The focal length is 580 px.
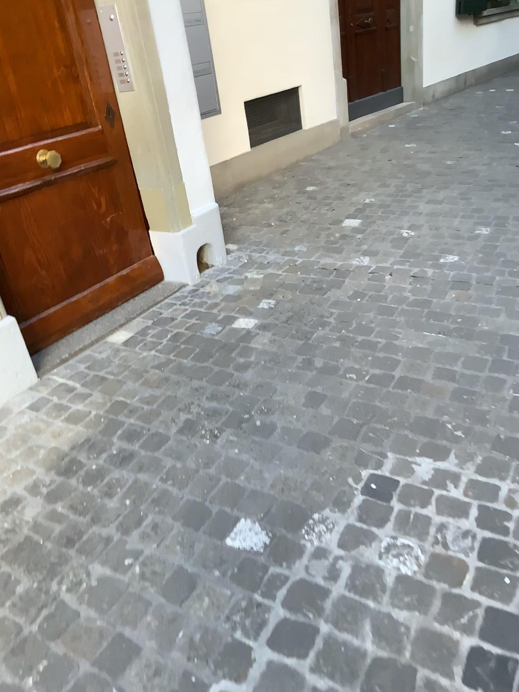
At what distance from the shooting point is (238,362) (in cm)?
242

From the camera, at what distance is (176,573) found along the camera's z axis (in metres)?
1.53

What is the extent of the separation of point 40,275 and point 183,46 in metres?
1.39

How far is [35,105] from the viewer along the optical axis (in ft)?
8.14

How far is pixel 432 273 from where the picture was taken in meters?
2.93

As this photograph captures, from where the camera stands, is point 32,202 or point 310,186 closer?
point 32,202

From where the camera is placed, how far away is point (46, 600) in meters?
1.51

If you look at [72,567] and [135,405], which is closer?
[72,567]

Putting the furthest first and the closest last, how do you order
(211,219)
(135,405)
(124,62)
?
1. (211,219)
2. (124,62)
3. (135,405)

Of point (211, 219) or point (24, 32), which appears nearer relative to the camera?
point (24, 32)

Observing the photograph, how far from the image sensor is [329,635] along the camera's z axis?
1320 mm

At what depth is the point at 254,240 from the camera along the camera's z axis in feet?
12.0

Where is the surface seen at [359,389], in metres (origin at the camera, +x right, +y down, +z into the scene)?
(0.38, 0.19, 2.15)

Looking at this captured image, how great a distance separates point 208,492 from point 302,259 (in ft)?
5.95

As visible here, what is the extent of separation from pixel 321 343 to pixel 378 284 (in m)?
0.62

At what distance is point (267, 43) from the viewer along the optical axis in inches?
178

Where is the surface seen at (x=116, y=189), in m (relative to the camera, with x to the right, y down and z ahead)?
(-0.72, -0.76, 2.92)

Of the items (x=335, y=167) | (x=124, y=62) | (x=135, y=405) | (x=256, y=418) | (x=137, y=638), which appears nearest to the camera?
(x=137, y=638)

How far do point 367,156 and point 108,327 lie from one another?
3.10 m

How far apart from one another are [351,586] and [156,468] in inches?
30.4

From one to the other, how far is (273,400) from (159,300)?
1.15 metres

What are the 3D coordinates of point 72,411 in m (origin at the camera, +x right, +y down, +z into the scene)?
(-0.73, 0.28, 2.26)

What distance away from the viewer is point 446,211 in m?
3.70
